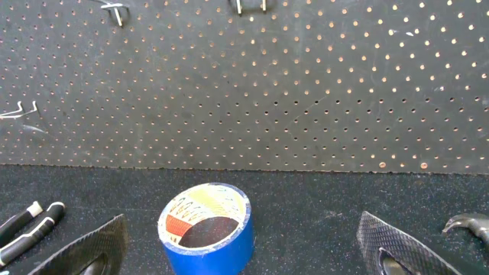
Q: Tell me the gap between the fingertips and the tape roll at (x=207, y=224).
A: 0.21 m
